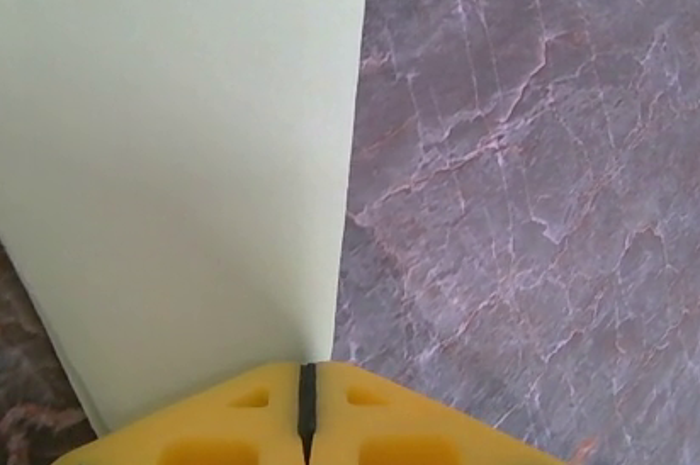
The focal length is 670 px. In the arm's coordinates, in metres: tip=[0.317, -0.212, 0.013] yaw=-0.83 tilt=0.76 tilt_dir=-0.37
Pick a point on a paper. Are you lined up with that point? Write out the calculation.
Paper: at (145, 111)
Spot straight below the gripper: (290, 388)
Offset right in the image ~ -0.022 m
Offset up in the image ~ 0.042 m
Image right, in the arm's axes = (cos(yaw), sin(yaw)) = (cos(-0.83), sin(-0.83)) = (0.675, -0.738)
Image up, in the arm's axes = (-sin(yaw), cos(yaw)) = (0.738, 0.675)
Move = offset right * image right + offset up * image up = -0.022 * (0.675, -0.738) + 0.042 * (0.738, 0.675) = (0.016, 0.045) m
Goal = tip + move = (0.317, -0.212) + (0.016, 0.045) = (0.333, -0.167) m
Length of the move = sqrt(0.016**2 + 0.045**2) = 0.048 m
Lined up (within 0.02 m)? 0.048 >= 0.02, so no
